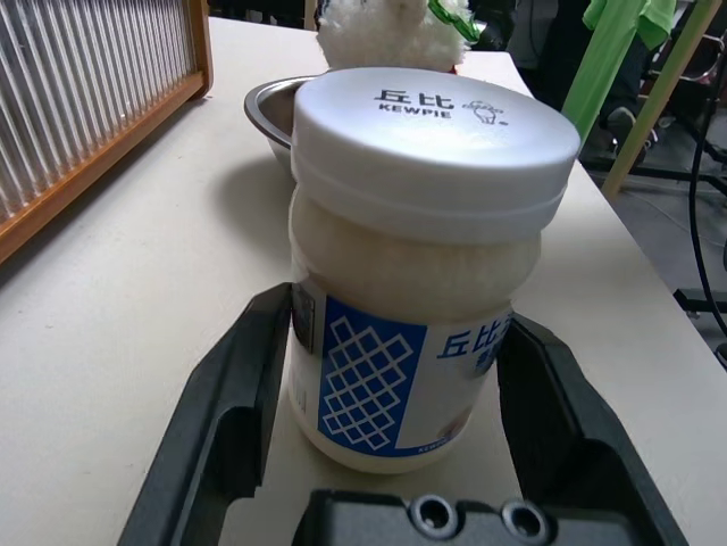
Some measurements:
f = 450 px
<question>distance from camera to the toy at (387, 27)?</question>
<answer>about 20.5 cm</answer>
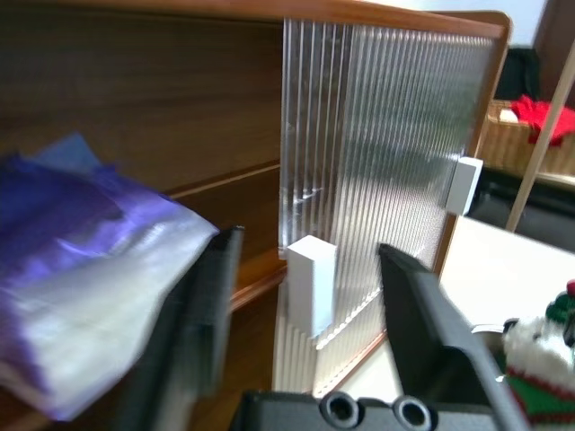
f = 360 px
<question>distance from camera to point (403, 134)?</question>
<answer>about 25.0 cm</answer>
